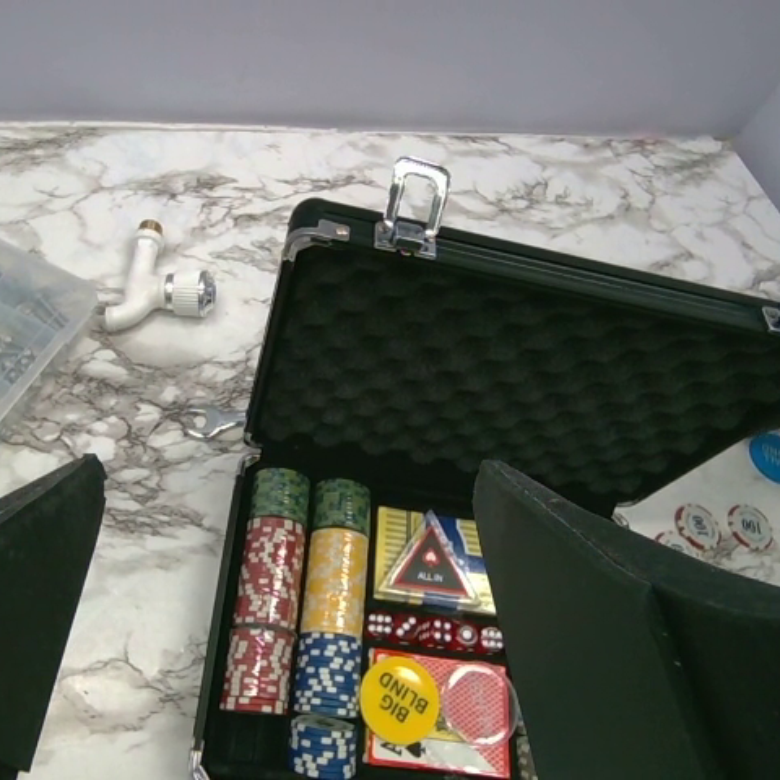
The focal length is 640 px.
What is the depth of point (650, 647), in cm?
7.3
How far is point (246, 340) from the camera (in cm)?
53.5
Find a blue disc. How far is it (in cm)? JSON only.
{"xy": [774, 455], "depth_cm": 58.3}
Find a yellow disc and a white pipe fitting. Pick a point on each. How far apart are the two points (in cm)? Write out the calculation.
Yellow disc: at (398, 689), depth ≈ 39.0 cm
White pipe fitting: at (186, 293), depth ≈ 50.7 cm
Offset across the image ≈ 30.5 cm
Depth offset = 50.7 - 39.0 = 11.7 cm
Distance = √(offset across the image² + depth offset²) = √(30.5² + 11.7²) = 32.7 cm
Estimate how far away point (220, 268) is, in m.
0.567
